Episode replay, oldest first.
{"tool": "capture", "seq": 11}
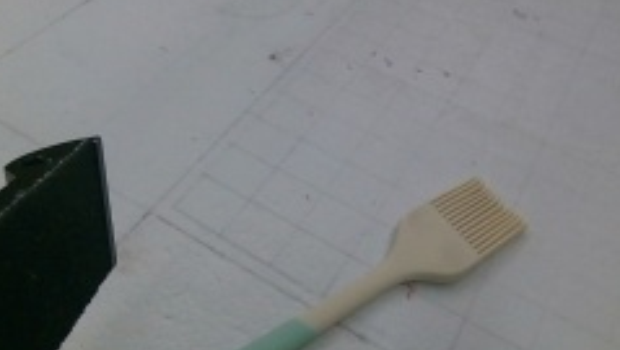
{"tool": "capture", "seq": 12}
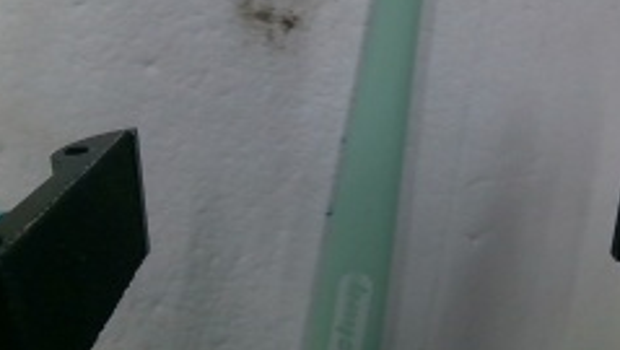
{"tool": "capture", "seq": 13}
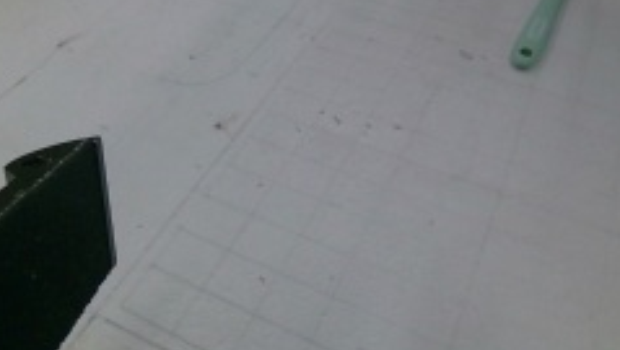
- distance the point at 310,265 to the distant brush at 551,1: 245 mm
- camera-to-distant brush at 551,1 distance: 350 mm
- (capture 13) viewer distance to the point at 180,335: 214 mm
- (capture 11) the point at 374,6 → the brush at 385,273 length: 170 mm
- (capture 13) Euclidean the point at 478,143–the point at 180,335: 161 mm
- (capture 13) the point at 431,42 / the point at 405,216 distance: 127 mm
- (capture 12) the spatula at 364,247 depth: 129 mm
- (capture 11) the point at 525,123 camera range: 264 mm
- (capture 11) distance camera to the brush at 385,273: 212 mm
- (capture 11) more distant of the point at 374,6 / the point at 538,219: The point at 374,6
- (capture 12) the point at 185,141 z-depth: 128 mm
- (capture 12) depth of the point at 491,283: 130 mm
